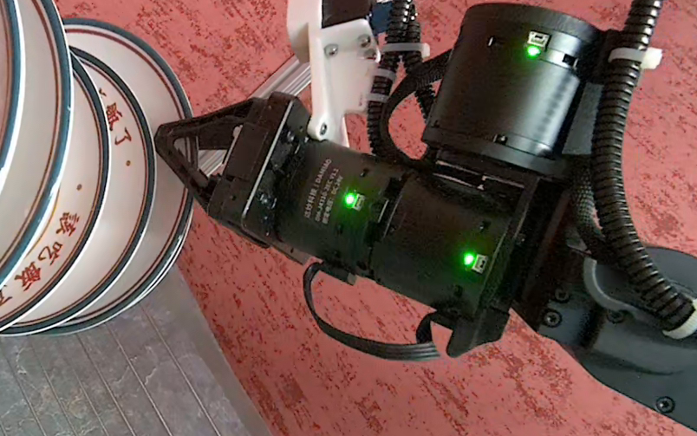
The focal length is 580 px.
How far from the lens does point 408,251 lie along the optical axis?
269 millimetres

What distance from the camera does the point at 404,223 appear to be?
0.891ft

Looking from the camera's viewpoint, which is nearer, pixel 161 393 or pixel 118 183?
pixel 118 183

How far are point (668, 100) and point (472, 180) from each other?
565 millimetres

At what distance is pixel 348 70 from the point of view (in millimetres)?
336

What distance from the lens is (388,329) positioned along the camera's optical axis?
2.511ft

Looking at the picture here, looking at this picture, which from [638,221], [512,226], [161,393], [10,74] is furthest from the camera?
[638,221]

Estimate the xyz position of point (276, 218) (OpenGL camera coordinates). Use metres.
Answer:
(-0.037, -0.001, -0.292)

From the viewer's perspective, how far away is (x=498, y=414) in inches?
28.28

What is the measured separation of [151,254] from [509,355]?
1.597 ft

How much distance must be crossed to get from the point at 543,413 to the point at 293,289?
1.035ft

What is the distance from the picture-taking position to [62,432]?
0.370m

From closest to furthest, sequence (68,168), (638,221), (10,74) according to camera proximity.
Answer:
(10,74) < (68,168) < (638,221)

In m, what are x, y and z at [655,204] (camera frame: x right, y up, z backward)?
(0.308, 0.010, -0.734)

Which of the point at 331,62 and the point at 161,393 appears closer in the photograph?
the point at 331,62

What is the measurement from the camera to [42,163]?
0.215m

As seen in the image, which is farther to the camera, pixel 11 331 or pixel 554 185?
pixel 11 331

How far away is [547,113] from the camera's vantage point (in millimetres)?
261

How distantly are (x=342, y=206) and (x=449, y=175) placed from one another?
0.047 metres

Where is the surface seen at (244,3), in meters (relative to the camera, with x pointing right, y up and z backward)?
(-0.128, 0.241, -0.707)

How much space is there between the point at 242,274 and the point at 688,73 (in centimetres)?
55.1

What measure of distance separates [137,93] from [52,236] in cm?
12.2

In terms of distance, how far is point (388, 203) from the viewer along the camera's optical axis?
0.919 ft
